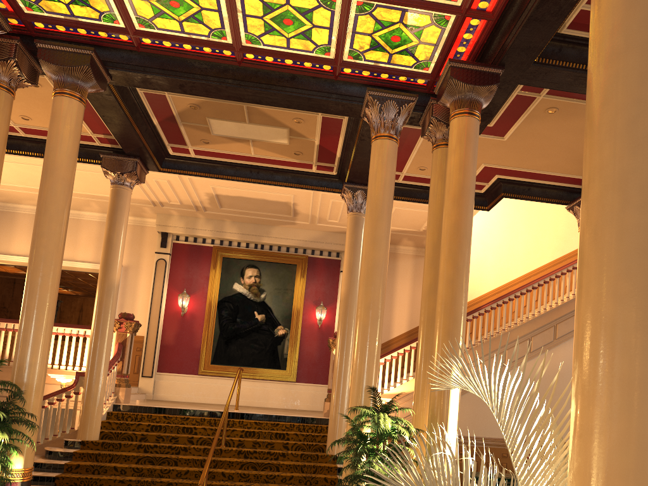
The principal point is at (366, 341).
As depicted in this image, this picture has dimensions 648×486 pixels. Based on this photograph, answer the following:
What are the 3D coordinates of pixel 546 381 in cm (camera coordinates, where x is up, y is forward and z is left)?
(-87, 1194, -390)

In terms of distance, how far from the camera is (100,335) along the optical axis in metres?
9.46

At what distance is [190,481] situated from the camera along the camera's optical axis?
8673 mm

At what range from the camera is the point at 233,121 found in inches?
344

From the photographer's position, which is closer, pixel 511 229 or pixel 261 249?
pixel 261 249

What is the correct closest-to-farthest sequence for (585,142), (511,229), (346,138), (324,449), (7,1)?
(585,142), (7,1), (346,138), (324,449), (511,229)

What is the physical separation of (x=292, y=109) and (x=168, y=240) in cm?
805

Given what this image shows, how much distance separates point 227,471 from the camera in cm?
894

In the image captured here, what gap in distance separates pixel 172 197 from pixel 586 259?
1299 centimetres

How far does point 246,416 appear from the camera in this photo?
10.7 meters

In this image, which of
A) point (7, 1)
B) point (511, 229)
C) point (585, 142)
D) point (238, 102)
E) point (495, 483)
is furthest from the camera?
point (511, 229)

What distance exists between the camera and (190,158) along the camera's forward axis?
10234 millimetres

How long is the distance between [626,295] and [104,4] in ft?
23.3

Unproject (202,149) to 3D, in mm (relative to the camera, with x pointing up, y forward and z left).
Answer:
(3433, 9838, 3002)

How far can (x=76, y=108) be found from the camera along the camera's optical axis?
6674 millimetres

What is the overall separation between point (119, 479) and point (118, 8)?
6339 millimetres

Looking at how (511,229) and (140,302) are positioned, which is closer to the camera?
(140,302)

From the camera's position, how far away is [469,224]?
6.31 meters

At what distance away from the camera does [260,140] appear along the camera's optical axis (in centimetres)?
934

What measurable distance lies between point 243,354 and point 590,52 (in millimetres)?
13664

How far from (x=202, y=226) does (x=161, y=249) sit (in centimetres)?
124

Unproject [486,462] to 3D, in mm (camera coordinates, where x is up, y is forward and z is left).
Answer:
(-2556, 11597, -2558)

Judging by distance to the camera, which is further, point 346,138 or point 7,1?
point 346,138
